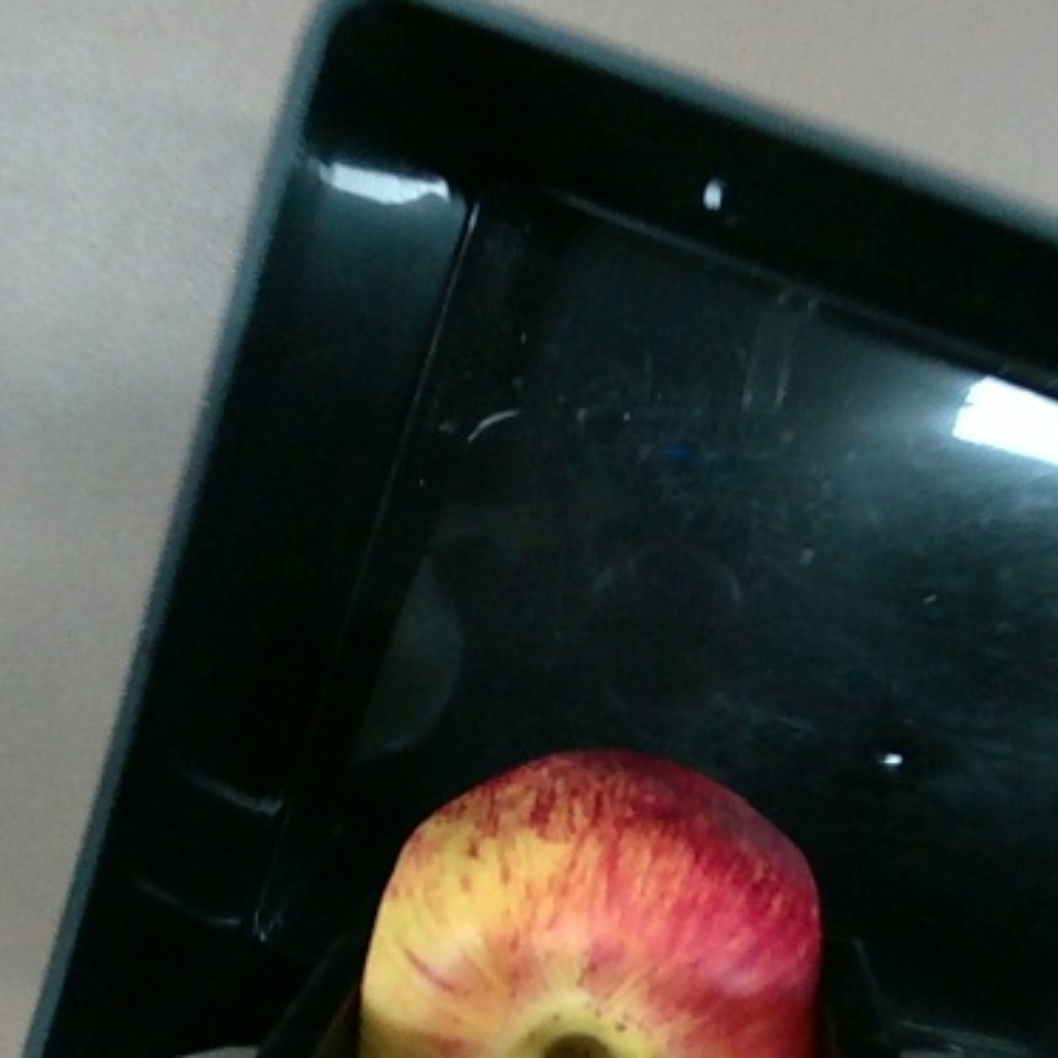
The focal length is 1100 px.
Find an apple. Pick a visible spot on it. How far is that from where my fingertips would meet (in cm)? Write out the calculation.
Where the fingertips would meet: at (595, 1029), depth ≈ 16.4 cm
Apple: at (588, 999), depth ≈ 13.4 cm
Forward = object depth − fingertip depth = 13.4 − 16.4 = -3.0 cm
Right of the fingertips ≈ 0.1 cm
Down from the fingertips ≈ -1.5 cm
Total distance = √(forward² + right² + down²) = √((-3.0)² + 0.1² + (-1.5)²) = 3.4 cm
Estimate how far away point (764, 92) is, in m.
0.268
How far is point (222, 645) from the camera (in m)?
0.222
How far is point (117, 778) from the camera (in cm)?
19.5
